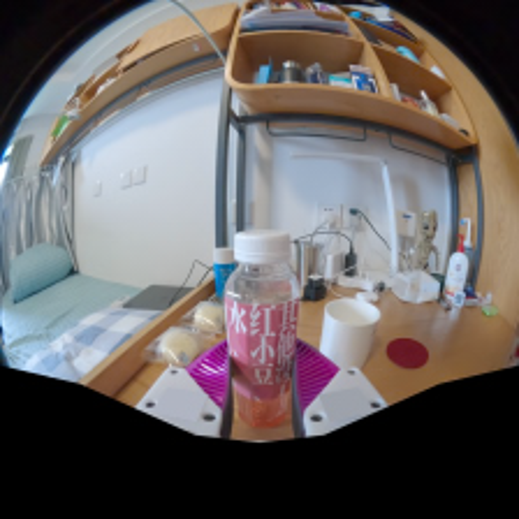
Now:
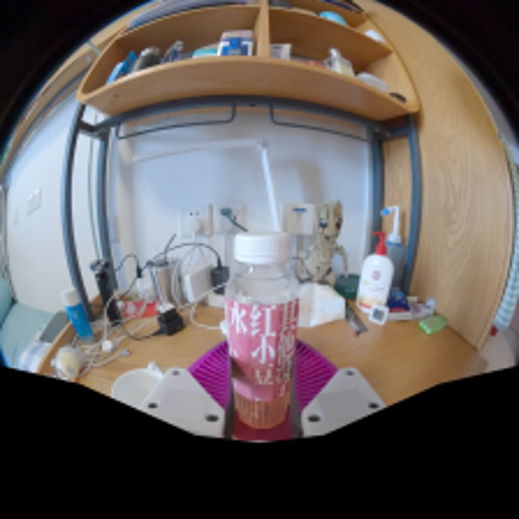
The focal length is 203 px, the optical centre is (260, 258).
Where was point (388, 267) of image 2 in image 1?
[465, 262]
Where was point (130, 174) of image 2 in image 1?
[270, 169]
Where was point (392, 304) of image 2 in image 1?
[467, 292]
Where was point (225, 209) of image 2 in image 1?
[354, 209]
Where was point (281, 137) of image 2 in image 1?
[390, 157]
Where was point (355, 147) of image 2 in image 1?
[439, 169]
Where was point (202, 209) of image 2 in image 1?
[335, 207]
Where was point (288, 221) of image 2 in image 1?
[399, 223]
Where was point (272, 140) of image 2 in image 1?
[384, 158]
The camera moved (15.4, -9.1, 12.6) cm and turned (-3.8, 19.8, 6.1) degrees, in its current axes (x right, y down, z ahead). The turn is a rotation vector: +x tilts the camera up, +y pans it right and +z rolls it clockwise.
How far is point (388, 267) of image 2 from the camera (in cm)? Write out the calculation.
Match in image 1: (465, 262)
Lens distortion: too large to triangulate
Depth ~ 37.3 cm
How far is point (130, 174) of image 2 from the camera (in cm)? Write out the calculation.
Match in image 1: (270, 169)
Lens distortion: too large to triangulate
Depth ~ 44.6 cm
